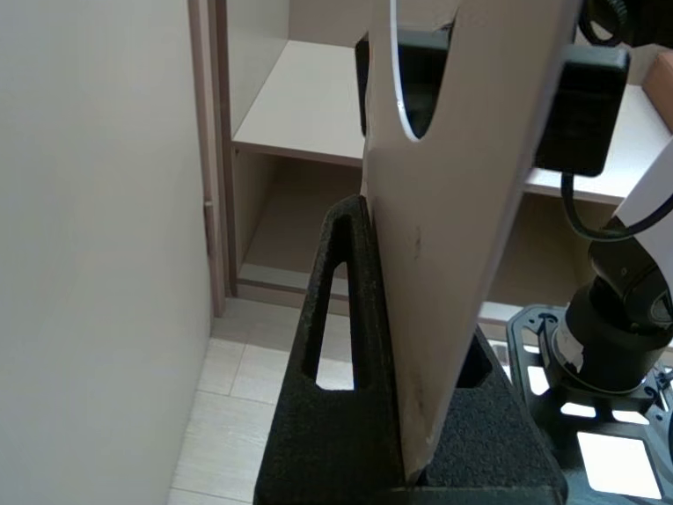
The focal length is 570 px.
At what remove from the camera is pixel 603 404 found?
1.788 feet

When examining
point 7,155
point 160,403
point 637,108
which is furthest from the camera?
point 637,108

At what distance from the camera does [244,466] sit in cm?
103.2

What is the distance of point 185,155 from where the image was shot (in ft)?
2.853

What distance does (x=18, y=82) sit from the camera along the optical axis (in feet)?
1.332

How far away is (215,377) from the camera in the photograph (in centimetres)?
115.1

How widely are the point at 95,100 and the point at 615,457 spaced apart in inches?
22.64

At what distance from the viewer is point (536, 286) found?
1.479 m

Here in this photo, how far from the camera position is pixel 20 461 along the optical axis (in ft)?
1.550

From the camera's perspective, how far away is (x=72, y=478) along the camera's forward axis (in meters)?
0.580

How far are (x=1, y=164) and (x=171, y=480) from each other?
2.399 feet

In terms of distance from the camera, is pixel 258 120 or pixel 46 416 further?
pixel 258 120

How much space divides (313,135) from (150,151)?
0.474 meters

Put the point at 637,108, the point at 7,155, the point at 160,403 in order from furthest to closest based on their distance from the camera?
the point at 637,108, the point at 160,403, the point at 7,155

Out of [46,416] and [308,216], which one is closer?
[46,416]

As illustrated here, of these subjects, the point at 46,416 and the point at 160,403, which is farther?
the point at 160,403

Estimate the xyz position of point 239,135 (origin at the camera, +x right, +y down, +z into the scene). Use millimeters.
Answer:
(-184, -222, 1075)

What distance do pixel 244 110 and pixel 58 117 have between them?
63.6 centimetres

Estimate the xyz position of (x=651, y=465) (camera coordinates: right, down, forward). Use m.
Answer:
(0.276, 0.187, 0.512)

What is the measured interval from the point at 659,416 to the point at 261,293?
899 millimetres

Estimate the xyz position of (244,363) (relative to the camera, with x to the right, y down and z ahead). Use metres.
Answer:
(-0.193, 0.230, 1.188)

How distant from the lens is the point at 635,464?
1.677 feet

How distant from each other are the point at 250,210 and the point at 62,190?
2.622 feet
